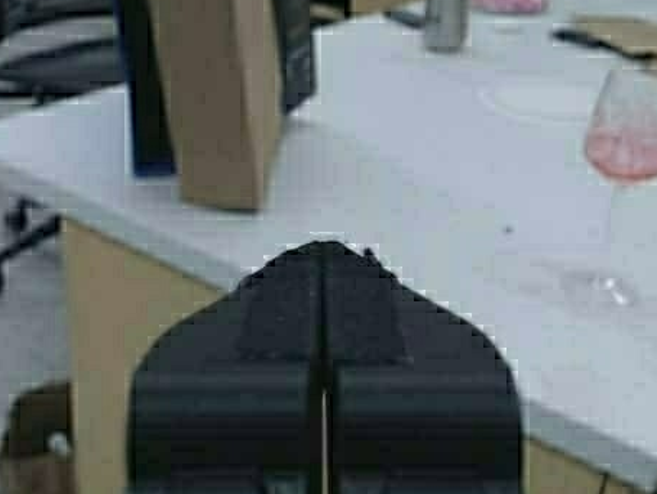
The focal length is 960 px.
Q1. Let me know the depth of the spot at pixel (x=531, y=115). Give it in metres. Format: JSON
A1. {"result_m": 1.40}

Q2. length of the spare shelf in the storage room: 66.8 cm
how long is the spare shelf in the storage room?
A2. the spare shelf is 66.8 cm long.

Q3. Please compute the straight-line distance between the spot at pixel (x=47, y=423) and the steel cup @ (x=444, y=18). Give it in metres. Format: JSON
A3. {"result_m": 0.98}

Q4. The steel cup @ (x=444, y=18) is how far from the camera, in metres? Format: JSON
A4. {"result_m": 1.63}

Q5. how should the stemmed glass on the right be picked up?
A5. gently, keeping it upright

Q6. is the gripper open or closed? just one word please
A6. closed

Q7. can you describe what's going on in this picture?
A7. a black gripper is pointing at a white table with a brown, box-like item standing near the left edge. there's a clear glass with something pinkish red in it on the right, and a silvery cylinder towards the back. part of a dark chair and the floor show on the left.

